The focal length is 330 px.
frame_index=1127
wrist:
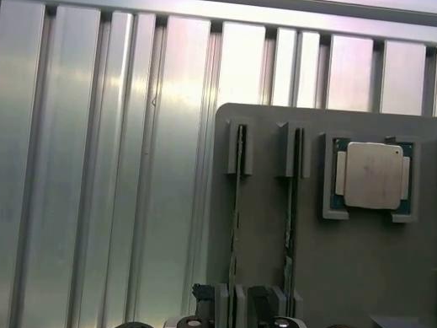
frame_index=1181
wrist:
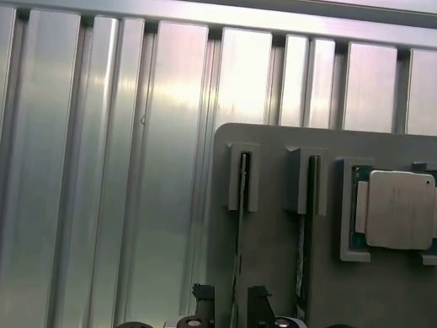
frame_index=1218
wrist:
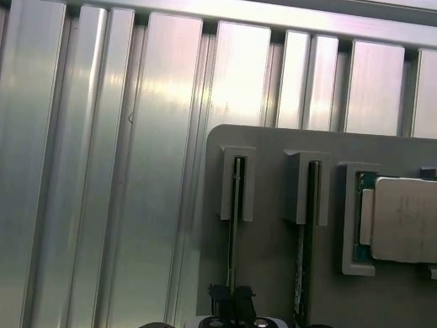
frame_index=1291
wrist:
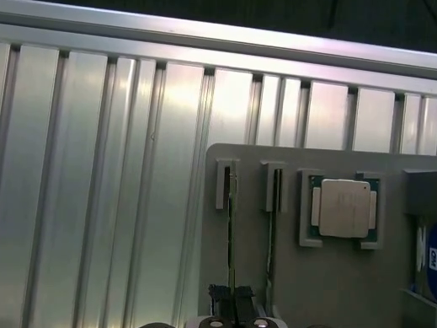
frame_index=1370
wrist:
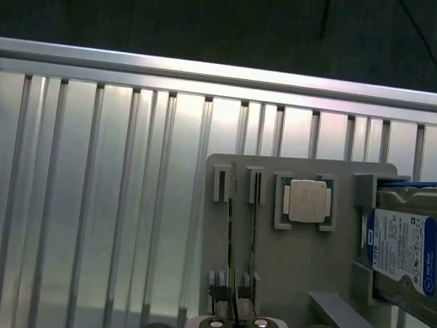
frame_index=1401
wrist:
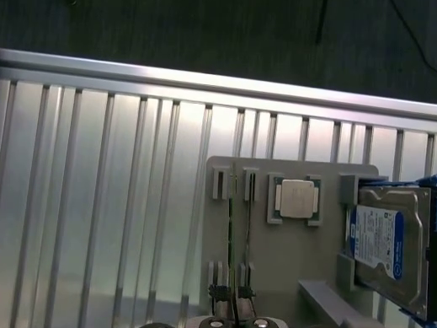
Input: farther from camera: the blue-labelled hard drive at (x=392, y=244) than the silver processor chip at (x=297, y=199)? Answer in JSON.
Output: {"value": false}
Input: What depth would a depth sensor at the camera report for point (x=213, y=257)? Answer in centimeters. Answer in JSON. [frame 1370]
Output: {"value_cm": 34.5}
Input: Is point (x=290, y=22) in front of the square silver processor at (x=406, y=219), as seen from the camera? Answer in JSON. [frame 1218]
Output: {"value": false}
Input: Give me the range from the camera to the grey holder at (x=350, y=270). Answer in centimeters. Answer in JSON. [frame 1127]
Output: {"value_cm": 22.5}
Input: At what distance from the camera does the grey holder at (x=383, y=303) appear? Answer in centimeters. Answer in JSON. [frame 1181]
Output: {"value_cm": 19.2}
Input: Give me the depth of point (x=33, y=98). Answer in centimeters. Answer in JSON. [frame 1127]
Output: {"value_cm": 23.4}
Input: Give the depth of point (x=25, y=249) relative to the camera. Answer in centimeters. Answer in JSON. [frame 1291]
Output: {"value_cm": 25.8}
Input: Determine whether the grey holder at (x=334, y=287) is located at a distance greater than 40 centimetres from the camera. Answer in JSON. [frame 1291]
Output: {"value": false}
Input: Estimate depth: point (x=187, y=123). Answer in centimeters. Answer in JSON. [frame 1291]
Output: {"value_cm": 27.0}
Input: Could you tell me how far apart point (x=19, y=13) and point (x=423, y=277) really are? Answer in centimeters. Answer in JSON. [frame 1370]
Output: {"value_cm": 146.3}
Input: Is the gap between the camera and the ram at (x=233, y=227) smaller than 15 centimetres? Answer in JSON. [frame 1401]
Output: {"value": false}
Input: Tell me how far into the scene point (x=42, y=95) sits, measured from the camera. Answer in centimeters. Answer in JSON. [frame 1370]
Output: {"value_cm": 36.0}
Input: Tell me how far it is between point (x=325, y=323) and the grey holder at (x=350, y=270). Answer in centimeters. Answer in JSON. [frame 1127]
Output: {"value_cm": 4.0}
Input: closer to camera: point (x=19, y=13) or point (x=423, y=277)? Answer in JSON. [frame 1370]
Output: {"value": "point (x=423, y=277)"}
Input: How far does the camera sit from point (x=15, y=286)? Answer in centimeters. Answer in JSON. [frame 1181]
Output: {"value_cm": 19.5}
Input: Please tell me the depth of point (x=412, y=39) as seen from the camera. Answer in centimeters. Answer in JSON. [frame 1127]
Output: {"value_cm": 24.6}
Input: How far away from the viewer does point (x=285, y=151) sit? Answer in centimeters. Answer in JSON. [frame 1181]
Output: {"value_cm": 19.6}
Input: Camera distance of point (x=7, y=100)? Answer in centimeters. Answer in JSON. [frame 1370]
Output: {"value_cm": 35.7}
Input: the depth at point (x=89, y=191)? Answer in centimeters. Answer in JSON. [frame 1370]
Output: {"value_cm": 35.5}
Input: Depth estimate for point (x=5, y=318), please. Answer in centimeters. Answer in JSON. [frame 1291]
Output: {"value_cm": 25.3}
